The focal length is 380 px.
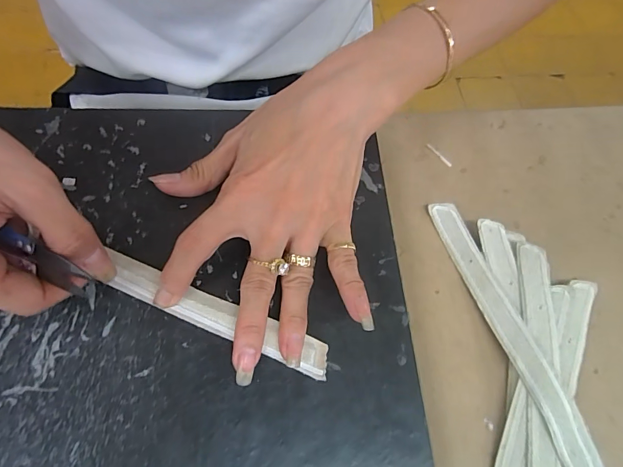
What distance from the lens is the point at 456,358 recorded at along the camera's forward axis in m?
0.231

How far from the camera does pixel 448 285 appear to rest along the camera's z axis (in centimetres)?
25.0

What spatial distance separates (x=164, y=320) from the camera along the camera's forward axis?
0.205 metres

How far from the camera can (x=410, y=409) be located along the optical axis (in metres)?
0.199

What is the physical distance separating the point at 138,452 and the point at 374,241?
0.167m

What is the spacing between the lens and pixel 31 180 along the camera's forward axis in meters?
0.165

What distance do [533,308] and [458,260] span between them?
0.051 meters

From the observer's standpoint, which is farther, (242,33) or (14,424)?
(242,33)

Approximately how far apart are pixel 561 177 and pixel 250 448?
0.941ft

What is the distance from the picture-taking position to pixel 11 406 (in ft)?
0.594

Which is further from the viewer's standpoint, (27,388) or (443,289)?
(443,289)

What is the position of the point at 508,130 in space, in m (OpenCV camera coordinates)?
(0.157, -0.082, 0.311)

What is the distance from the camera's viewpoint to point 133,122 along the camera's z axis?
0.833 feet

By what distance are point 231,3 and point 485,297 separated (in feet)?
0.764

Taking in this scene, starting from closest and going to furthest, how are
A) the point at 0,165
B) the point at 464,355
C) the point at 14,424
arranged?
the point at 0,165 < the point at 14,424 < the point at 464,355

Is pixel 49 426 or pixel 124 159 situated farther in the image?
pixel 124 159

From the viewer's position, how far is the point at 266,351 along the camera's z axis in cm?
20.3

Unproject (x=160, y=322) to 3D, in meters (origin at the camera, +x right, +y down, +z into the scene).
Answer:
(-0.082, 0.048, 0.204)

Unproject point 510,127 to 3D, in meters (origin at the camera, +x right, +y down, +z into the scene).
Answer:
(0.159, -0.085, 0.312)

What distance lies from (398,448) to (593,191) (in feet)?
0.791

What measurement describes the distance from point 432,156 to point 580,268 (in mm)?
125

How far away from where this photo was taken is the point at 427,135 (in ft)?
0.978

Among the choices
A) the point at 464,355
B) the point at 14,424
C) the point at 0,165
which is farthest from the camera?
the point at 464,355
